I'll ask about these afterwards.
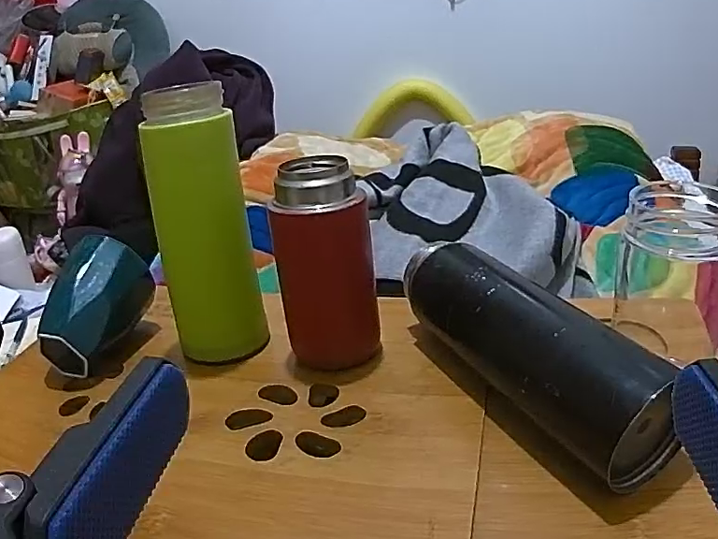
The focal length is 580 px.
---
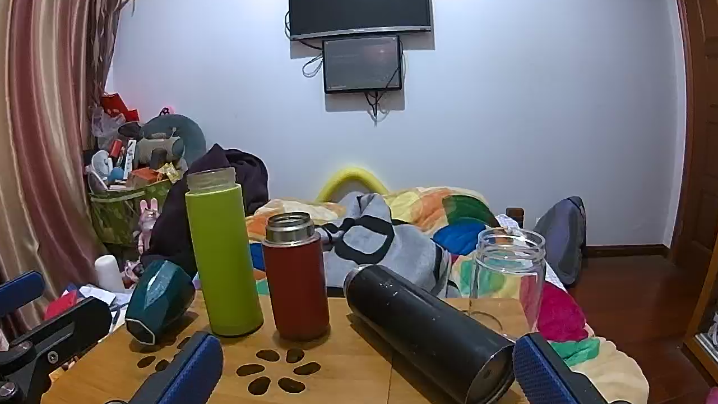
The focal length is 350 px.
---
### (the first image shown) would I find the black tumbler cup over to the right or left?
Right.

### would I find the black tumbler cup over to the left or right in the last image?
Right.

